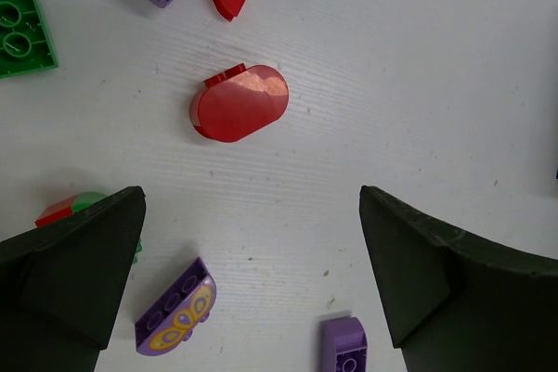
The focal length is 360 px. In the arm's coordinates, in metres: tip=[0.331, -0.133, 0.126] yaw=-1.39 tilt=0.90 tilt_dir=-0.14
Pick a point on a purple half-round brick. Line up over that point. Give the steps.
Purple half-round brick: at (166, 325)
Going straight down, the gripper lands at: (196, 169)
Offset right in the picture ~ -0.026 m
Offset up in the picture ~ -0.095 m
Picture right, in the arm's axes = (cos(yaw), sin(yaw)) = (cos(-1.39), sin(-1.39)) = (0.180, -0.984)
Picture up, in the arm's axes = (-sin(yaw), cos(yaw)) = (0.984, 0.180)
Move = offset right * picture right + offset up * picture up = -0.026 * (0.180, -0.984) + (-0.095) * (0.984, 0.180) = (-0.098, 0.008) m
Goal = tip + move = (0.331, -0.133) + (-0.098, 0.008) = (0.233, -0.125) m
Length of the move = sqrt((-0.098)**2 + 0.008**2) = 0.098 m
Lined up to begin with (within 0.02 m)? 0.098 >= 0.02, so no
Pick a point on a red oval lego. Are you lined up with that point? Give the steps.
Red oval lego: at (240, 100)
Going straight down, the gripper lands at: (196, 169)
Offset right in the picture ~ 0.023 m
Offset up in the picture ~ 0.046 m
Picture right, in the arm's axes = (cos(yaw), sin(yaw)) = (cos(-1.39), sin(-1.39)) = (0.180, -0.984)
Picture up, in the arm's axes = (-sin(yaw), cos(yaw)) = (0.984, 0.180)
Move = offset right * picture right + offset up * picture up = 0.023 * (0.180, -0.984) + 0.046 * (0.984, 0.180) = (0.049, -0.014) m
Goal = tip + move = (0.331, -0.133) + (0.049, -0.014) = (0.380, -0.147) m
Length of the move = sqrt(0.049**2 + (-0.014)**2) = 0.051 m
Lined up (within 0.02 m)? 0.051 >= 0.02, so no
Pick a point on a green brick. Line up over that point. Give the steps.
Green brick: at (4, 9)
Going straight down, the gripper lands at: (196, 169)
Offset right in the picture ~ -0.106 m
Offset up in the picture ~ 0.094 m
Picture right, in the arm's axes = (cos(yaw), sin(yaw)) = (cos(-1.39), sin(-1.39)) = (0.180, -0.984)
Picture up, in the arm's axes = (-sin(yaw), cos(yaw)) = (0.984, 0.180)
Move = offset right * picture right + offset up * picture up = -0.106 * (0.180, -0.984) + 0.094 * (0.984, 0.180) = (0.073, 0.121) m
Goal = tip + move = (0.331, -0.133) + (0.073, 0.121) = (0.404, -0.012) m
Length of the move = sqrt(0.073**2 + 0.121**2) = 0.141 m
Lined up to begin with (within 0.02 m)? 0.141 >= 0.02, so no
